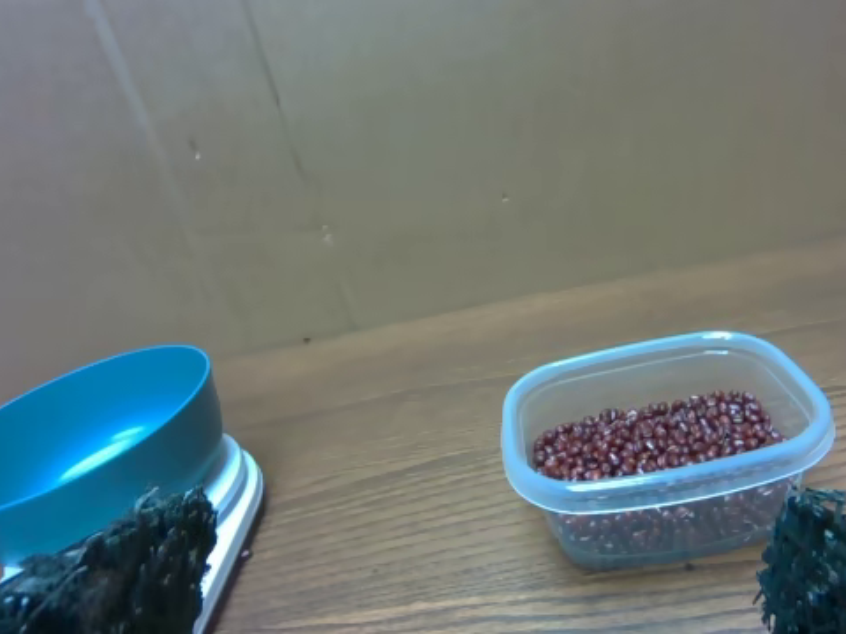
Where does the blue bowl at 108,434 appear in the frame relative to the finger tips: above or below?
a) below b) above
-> b
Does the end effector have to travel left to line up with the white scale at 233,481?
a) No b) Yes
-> b
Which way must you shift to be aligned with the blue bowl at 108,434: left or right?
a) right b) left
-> b
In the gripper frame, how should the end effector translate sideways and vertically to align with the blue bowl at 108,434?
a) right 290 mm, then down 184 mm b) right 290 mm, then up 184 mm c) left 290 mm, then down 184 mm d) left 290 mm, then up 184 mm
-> c
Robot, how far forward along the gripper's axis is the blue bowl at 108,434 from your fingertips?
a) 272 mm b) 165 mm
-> a
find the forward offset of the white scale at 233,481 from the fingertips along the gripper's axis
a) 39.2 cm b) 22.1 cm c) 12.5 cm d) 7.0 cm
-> b
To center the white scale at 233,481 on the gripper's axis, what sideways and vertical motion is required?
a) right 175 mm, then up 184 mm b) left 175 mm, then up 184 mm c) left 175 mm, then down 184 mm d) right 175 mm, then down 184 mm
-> c
